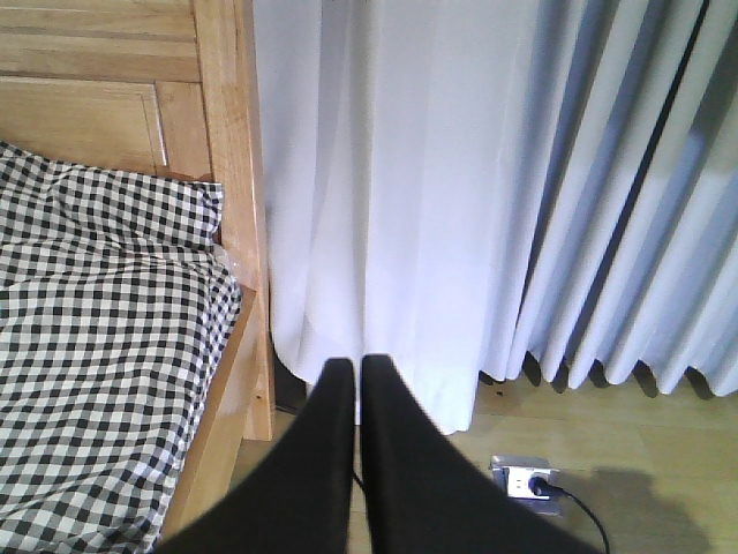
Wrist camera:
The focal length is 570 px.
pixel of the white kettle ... Not in the image.
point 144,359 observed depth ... 658 mm.
